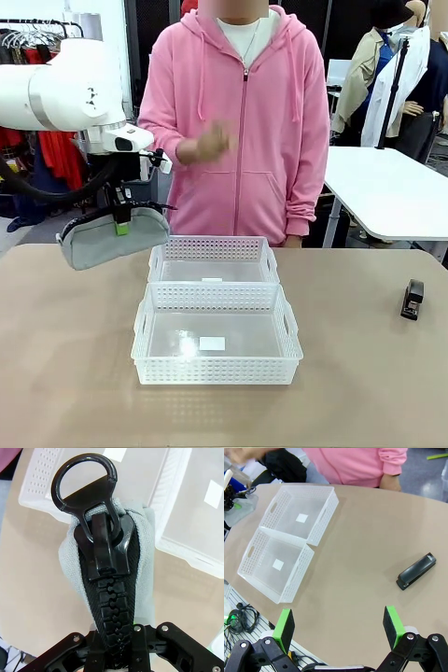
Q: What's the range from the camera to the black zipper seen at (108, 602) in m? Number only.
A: 0.09
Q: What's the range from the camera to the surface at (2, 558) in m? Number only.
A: 0.32
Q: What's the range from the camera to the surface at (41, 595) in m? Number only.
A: 0.35
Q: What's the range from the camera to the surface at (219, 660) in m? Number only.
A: 0.07
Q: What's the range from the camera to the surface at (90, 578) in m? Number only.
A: 0.08
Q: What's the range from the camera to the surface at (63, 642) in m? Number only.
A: 0.09
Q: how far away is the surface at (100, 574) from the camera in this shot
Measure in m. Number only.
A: 0.08
